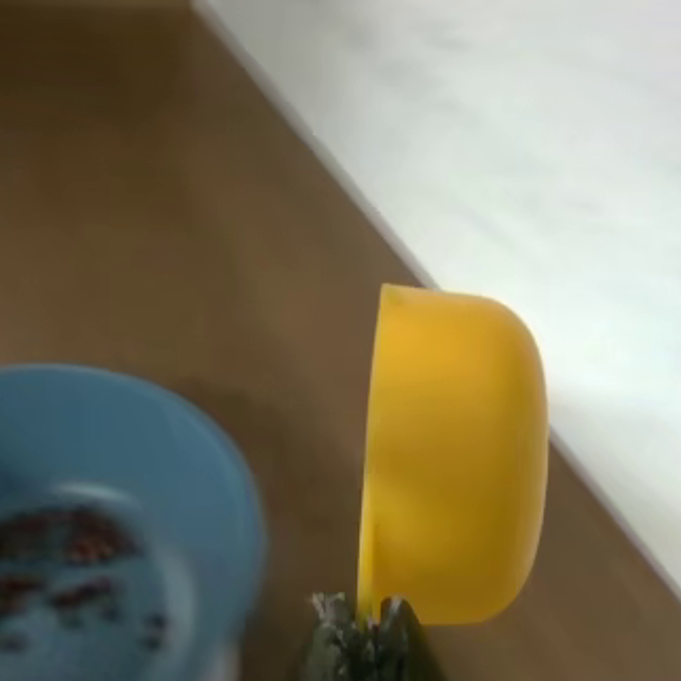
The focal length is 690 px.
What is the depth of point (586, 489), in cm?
45.6
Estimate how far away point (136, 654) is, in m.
0.278
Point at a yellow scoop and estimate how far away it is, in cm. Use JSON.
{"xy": [457, 445], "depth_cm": 10.9}
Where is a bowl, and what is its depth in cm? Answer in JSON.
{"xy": [3, 443], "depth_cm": 29.8}
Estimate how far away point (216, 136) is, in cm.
67.5
